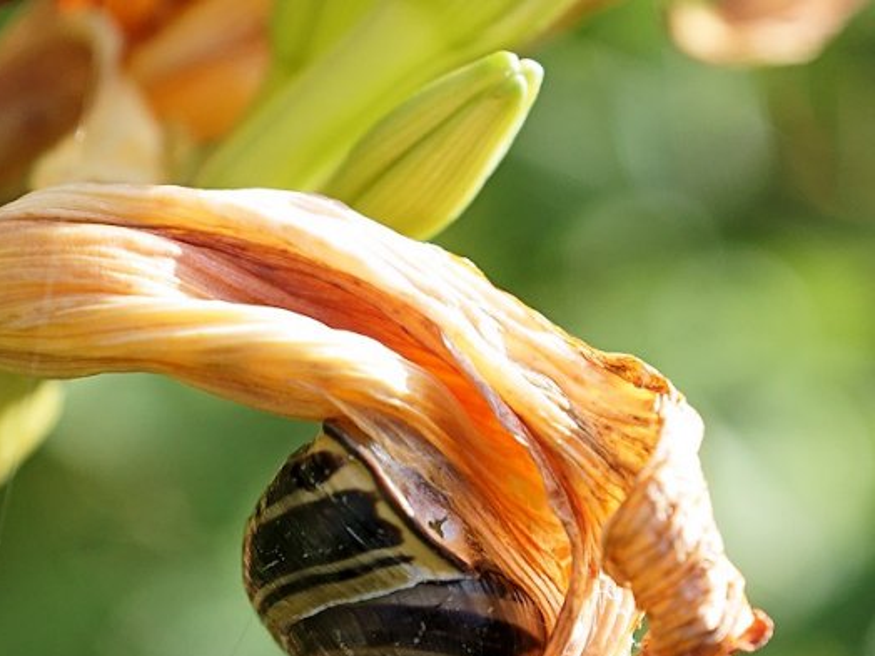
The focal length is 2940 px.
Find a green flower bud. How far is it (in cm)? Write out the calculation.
Location: (438, 146)
Edge pixels: (361, 212), (536, 64)
Span in the image = √((536 − 361)² + (212 − 64)²) = 229 px
Real span ≈ 1.5 cm
Distance = focal length × real span ÷ span in the image = 2940 × 1.5 ÷ 229 = 19.3 cm
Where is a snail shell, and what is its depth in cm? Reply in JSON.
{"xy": [384, 601], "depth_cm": 18.4}
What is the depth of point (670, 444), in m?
0.18
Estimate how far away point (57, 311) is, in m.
0.18
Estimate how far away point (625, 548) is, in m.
0.17
